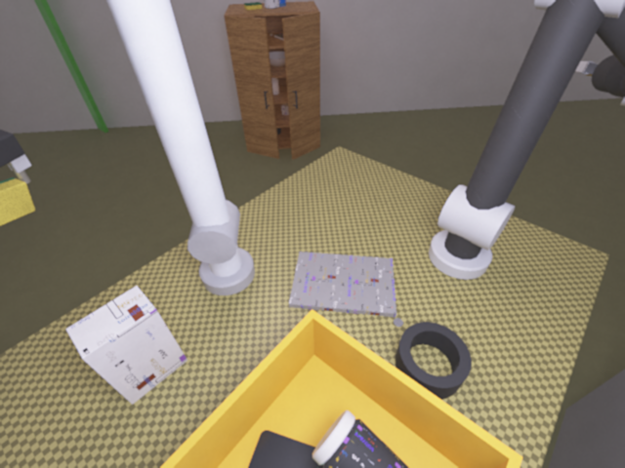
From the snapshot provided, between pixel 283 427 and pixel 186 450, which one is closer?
pixel 186 450

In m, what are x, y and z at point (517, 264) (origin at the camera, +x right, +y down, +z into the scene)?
(0.446, 0.067, 0.713)

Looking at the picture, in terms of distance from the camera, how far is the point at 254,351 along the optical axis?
1.901 ft

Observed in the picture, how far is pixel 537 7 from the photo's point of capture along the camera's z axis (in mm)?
481

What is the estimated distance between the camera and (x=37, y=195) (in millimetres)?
1967

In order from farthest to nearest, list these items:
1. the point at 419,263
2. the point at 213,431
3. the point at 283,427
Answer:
1. the point at 419,263
2. the point at 283,427
3. the point at 213,431

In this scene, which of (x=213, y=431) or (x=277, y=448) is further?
(x=277, y=448)

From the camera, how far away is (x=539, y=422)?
19.28 inches

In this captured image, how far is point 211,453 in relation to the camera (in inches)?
16.51

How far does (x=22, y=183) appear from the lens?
54.8 cm

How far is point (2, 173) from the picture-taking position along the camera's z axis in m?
2.16

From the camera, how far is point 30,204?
57.0 centimetres

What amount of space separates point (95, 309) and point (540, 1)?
2.999 ft

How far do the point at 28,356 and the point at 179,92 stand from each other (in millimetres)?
545

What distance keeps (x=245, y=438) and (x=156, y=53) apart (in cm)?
52.6

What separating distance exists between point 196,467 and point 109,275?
1358mm

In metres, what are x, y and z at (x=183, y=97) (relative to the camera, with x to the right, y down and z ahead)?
(-0.167, -0.177, 0.422)

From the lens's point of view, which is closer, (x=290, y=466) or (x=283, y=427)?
(x=290, y=466)

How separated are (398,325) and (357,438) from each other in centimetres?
25.4

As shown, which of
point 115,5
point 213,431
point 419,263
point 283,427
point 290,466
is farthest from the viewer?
point 419,263

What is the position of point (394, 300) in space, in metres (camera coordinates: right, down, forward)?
(0.159, 0.130, 0.638)

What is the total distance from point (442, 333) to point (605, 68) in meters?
0.59

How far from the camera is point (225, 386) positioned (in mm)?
536
